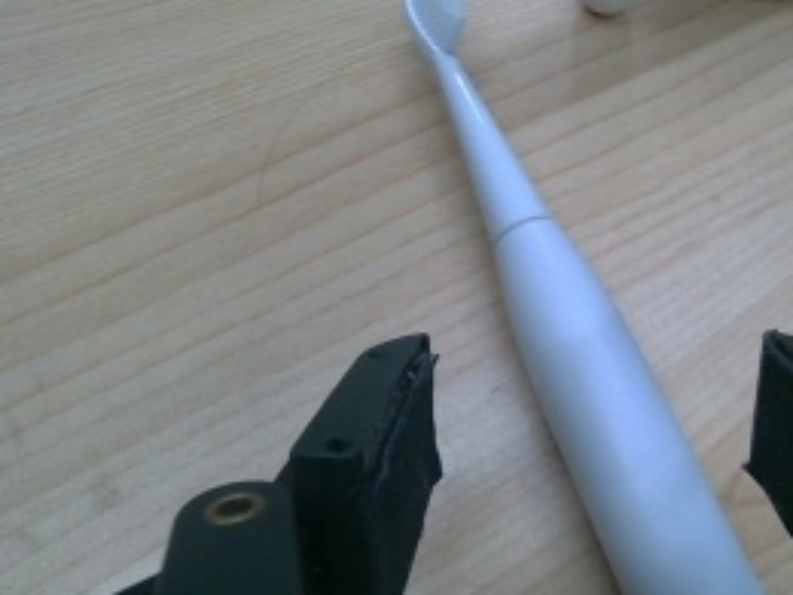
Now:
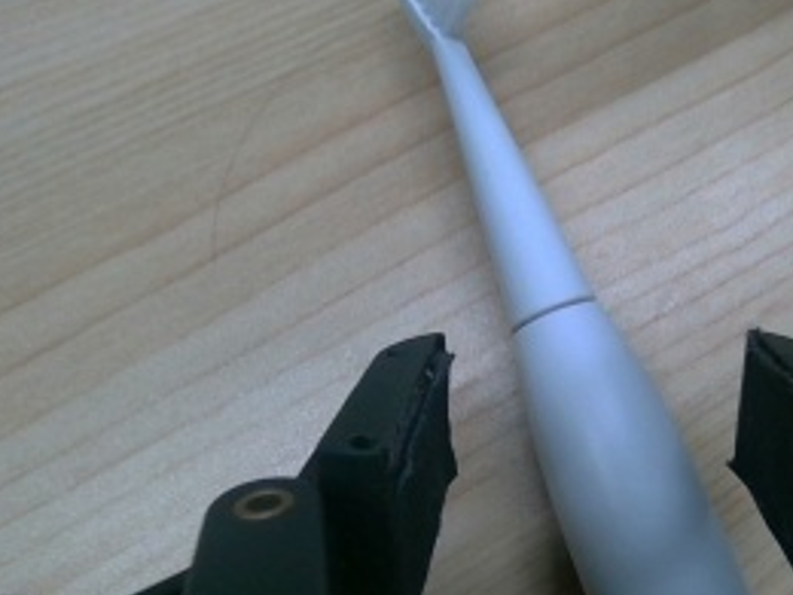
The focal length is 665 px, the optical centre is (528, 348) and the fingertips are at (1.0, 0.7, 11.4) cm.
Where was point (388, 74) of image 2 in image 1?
[398, 85]
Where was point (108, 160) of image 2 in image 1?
[176, 139]
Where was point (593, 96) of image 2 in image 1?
[550, 102]
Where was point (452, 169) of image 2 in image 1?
[448, 148]
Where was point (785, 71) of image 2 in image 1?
[689, 90]
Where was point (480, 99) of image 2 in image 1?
[470, 97]
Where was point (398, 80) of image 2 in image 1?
[405, 89]
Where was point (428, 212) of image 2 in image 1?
[427, 177]
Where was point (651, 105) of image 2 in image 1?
[591, 110]
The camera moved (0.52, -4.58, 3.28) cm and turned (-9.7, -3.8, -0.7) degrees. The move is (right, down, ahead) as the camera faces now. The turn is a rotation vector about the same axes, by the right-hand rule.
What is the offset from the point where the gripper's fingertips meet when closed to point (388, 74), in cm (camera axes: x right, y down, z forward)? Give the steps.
In image 1: (398, 85)
Lens distortion: small
Without the rotation = (398, 85) rotated by (9.7, 3.8, 0.7) degrees = (438, -54)
Disparity in y = -54 − 74 = -128 px
Pixels from centre = -54 − 348 = -402 px
Depth = (focal length × move down − pixels from centre × move ahead) / disparity = (665 × (-4.58) − (-402) × 3.28) / (-128) = (-3045.7 − (-1318.56)) / (-128) = -1727.14 / (-128) = 13.5 cm
Right of the camera = (x − centre x) × depth / focal length = (388 − 528) × 13.5 / 665 = -2.8 cm
Down from the camera = (y − centre y) × depth / focal length = (74 − 348) × 13.5 / 665 = -5.6 cm
Offset = (right, down, depth) − fingertips = (-2.8, -5.6, 13.5) − (1.0, 0.7, 11.4) = (-3.8, -6.3, 2.1) cm
Between the fingers? no
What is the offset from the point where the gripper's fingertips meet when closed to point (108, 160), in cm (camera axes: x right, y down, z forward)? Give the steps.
In image 1: (176, 139)
Lens distortion: small
Without the rotation = (176, 139) rotated by (9.7, 3.8, 0.7) degrees = (212, 12)
Disparity in y = 12 − 160 = -148 px
Pixels from centre = 12 − 348 = -336 px
Depth = (focal length × move down − pixels from centre × move ahead) / disparity = (665 × (-4.58) − (-336) × 3.28) / (-148) = (-3045.7 − (-1102.08)) / (-148) = -1943.62 / (-148) = 13.1 cm
Right of the camera = (x − centre x) × depth / focal length = (108 − 528) × 13.1 / 665 = -8.3 cm
Down from the camera = (y − centre y) × depth / focal length = (160 − 348) × 13.1 / 665 = -3.7 cm
Offset = (right, down, depth) − fingertips = (-8.3, -3.7, 13.1) − (1.0, 0.7, 11.4) = (-9.3, -4.4, 1.7) cm
Between the fingers? no
